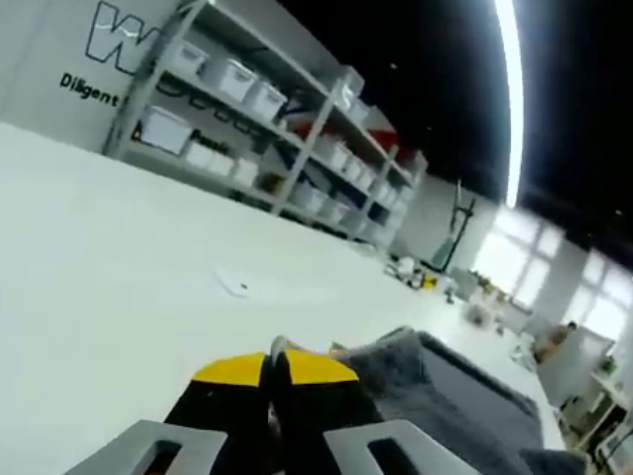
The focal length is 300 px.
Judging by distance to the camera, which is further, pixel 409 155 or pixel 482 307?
pixel 409 155

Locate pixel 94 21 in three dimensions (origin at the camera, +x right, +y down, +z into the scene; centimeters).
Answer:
(-157.4, -160.4, 129.5)

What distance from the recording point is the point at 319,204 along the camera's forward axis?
3.363 meters

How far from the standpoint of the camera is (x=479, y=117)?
10.624 ft

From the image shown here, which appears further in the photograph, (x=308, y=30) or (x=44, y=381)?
(x=308, y=30)

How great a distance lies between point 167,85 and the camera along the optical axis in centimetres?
200.2

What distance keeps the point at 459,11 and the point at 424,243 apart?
455.1 centimetres

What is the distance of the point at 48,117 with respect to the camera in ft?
4.557

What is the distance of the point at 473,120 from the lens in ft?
11.034

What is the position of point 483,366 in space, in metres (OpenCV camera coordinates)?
(0.399, 0.298, 0.569)

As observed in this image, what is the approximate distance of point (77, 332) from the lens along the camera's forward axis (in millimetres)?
145

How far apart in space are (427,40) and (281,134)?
177.4 centimetres

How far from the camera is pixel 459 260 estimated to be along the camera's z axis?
5719mm

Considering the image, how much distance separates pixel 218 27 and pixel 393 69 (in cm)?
217.3

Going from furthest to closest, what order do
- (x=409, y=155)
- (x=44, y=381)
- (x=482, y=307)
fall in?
(x=409, y=155), (x=482, y=307), (x=44, y=381)

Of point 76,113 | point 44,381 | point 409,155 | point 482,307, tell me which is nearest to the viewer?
point 44,381

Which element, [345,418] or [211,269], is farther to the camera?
[211,269]

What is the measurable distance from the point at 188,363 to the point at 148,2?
2635 mm

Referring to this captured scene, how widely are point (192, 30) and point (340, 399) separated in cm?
272.1

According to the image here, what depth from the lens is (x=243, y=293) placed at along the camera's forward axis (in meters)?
0.365

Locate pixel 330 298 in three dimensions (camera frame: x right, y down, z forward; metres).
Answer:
(0.027, 0.109, 0.529)

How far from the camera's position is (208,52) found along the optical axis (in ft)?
6.880

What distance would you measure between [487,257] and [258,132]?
511.4cm
